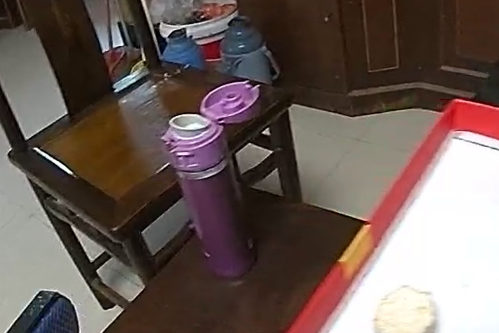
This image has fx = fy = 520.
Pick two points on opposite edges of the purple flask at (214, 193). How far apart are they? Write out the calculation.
Actual size ≈ 6.2 cm
Edge pixels: (186, 203), (239, 185)
Apparent size = √((239 − 186)² + (203 − 185)²) = 56 px
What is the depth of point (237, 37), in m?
1.642
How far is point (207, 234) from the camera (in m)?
0.591
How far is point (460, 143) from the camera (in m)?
0.313
